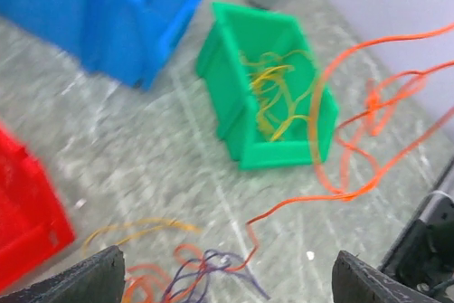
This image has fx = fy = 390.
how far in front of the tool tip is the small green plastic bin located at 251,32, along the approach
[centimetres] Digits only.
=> 37.5
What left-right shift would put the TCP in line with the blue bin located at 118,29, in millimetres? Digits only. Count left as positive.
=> 110
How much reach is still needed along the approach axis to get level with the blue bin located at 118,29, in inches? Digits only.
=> 10.5
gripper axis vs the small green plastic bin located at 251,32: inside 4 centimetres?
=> No.
